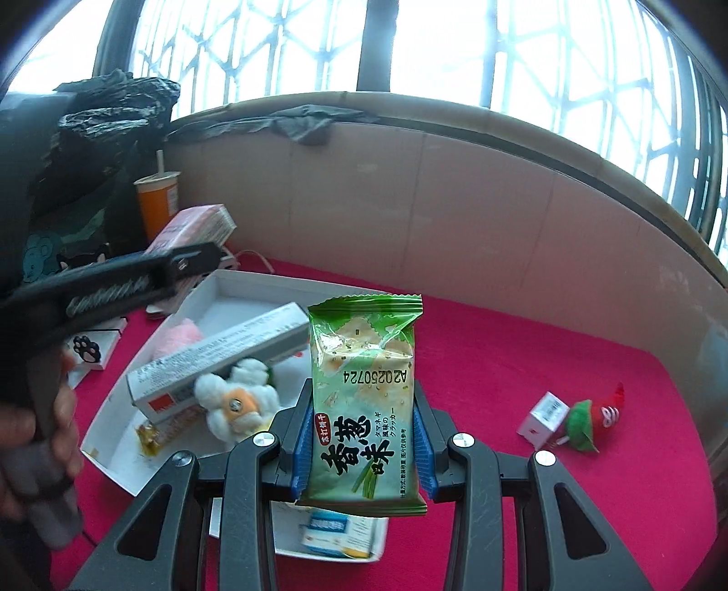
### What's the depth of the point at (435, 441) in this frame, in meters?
0.080 m.

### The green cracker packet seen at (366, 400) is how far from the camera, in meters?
0.102 m.

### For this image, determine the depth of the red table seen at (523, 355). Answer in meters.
0.346 m.

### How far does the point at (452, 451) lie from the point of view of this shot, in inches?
2.9 in.

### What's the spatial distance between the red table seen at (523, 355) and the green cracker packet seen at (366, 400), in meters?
0.336 m.

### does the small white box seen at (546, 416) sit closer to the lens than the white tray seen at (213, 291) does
Yes.

